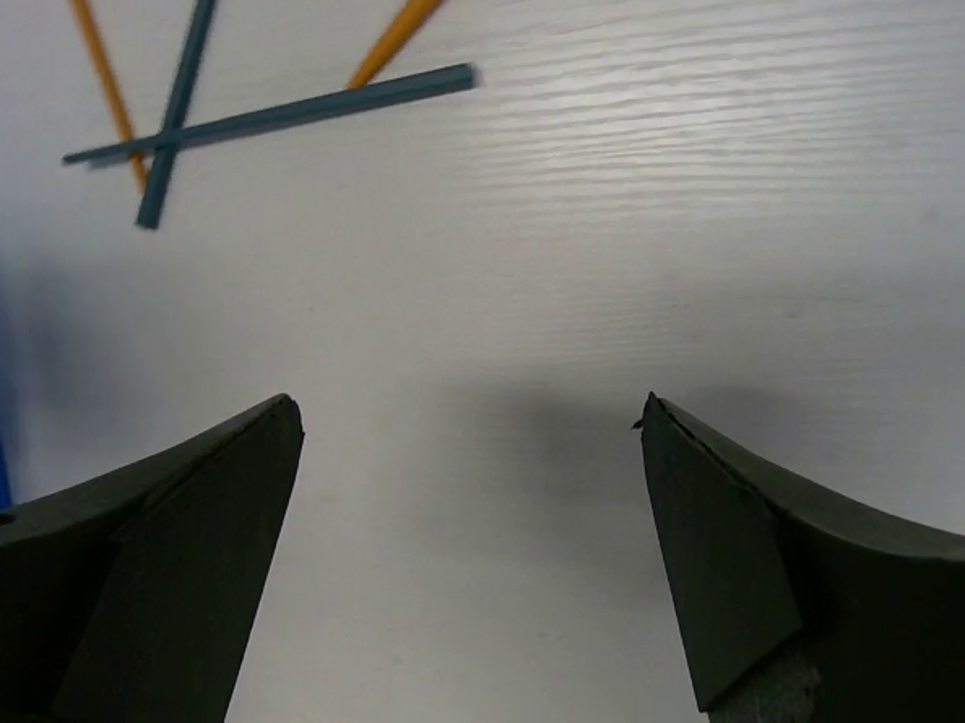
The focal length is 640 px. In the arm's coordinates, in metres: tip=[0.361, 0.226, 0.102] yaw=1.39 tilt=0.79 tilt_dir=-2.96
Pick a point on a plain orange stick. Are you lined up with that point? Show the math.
Plain orange stick: at (137, 163)
Spot straight below the gripper: (563, 352)
Offset right in the image ~ -0.189 m
Offset up in the image ~ 0.072 m
Image right, in the arm's axes = (cos(yaw), sin(yaw)) = (cos(1.39), sin(1.39)) = (0.180, 0.984)
Image up, in the arm's axes = (-sin(yaw), cos(yaw)) = (-0.984, 0.180)
Move = offset right * image right + offset up * image up = -0.189 * (0.180, 0.984) + 0.072 * (-0.984, 0.180) = (-0.105, -0.173) m
Goal = tip + move = (0.361, 0.226) + (-0.105, -0.173) = (0.256, 0.053) m
Distance to move = sqrt((-0.105)**2 + (-0.173)**2) = 0.202 m
Lined up (within 0.02 m)? 0.202 >= 0.02, so no
